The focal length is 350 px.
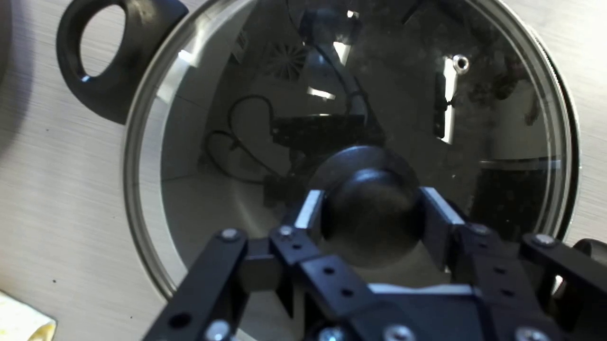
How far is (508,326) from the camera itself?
0.241 ft

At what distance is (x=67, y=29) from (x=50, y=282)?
0.888 feet

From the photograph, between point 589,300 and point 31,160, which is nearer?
point 589,300

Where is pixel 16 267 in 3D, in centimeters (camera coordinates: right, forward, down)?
(-28.6, 34.5, 9.5)

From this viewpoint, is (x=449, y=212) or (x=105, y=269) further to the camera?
(x=105, y=269)

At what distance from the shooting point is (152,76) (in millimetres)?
193

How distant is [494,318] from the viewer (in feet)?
0.25

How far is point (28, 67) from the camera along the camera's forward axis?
30.9cm

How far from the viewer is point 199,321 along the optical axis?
8.1cm

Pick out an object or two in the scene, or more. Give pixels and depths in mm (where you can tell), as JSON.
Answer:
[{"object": "lid", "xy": [208, 199]}, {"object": "pot handle", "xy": [142, 52], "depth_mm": 201}]

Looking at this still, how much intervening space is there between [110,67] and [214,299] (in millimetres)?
174

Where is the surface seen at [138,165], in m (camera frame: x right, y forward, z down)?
(-0.097, 0.202, -0.004)

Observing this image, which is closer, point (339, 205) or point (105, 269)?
point (339, 205)

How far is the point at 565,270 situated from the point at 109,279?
1.207 ft

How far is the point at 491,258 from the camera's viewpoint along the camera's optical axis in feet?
0.33

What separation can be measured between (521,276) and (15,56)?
40.2 centimetres

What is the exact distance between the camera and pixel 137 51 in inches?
7.90

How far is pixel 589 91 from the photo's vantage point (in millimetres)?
289
